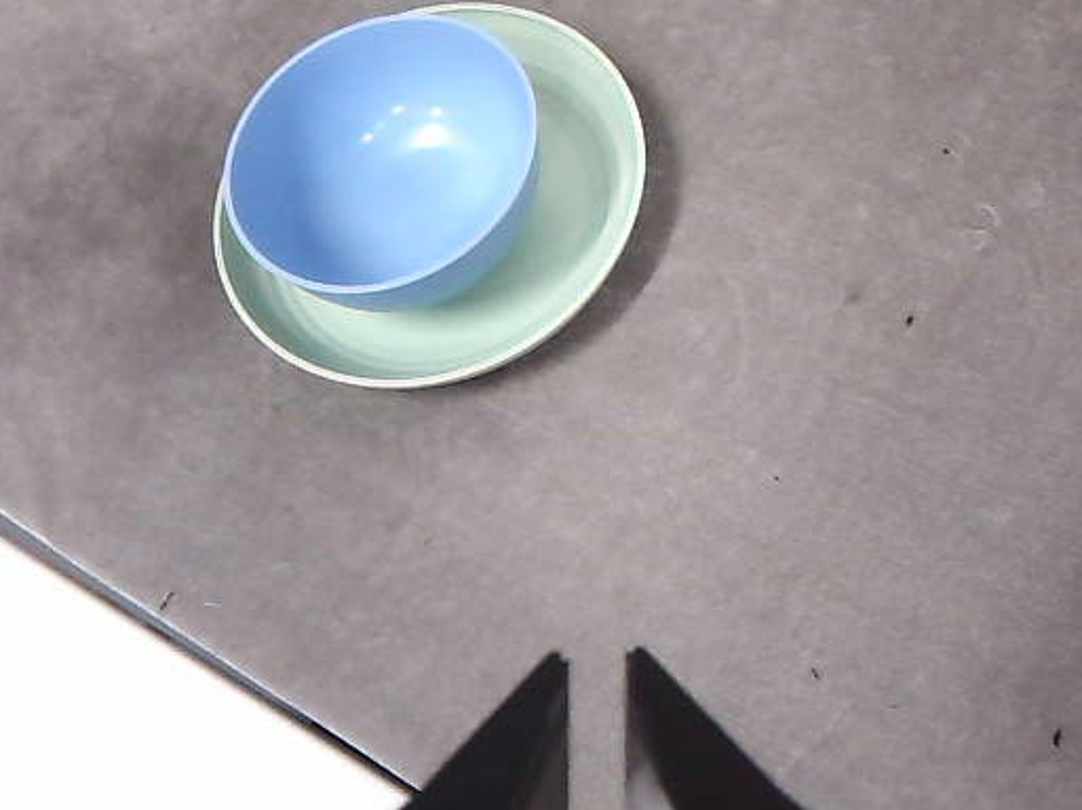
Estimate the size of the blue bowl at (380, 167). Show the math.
Physical span ≈ 13.1 cm
Opposite edges: (226, 162), (536, 162)
Span in pixels = 536 - 226 = 310 px
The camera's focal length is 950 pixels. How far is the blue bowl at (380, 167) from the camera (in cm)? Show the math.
Depth = focal length × physical span / span in pixels = 950 × 13.1 / 310 = 40.1 cm
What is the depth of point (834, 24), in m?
0.444
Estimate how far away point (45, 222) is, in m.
0.485
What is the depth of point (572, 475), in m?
0.386
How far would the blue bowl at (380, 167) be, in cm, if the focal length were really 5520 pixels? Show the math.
Depth = focal length × physical span / span in pixels = 5520 × 13.1 / 310 = 233.3 cm
